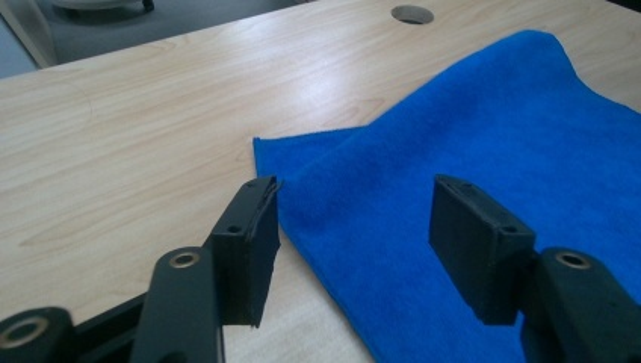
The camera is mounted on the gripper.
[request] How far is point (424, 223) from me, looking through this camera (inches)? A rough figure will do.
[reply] 8 inches
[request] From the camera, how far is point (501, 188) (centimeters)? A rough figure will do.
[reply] 21 centimeters
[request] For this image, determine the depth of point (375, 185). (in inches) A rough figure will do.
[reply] 8 inches
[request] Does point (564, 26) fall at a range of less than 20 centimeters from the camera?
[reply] No
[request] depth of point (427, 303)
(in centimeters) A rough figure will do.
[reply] 16 centimeters
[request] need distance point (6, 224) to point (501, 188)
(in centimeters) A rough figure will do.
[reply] 30 centimeters
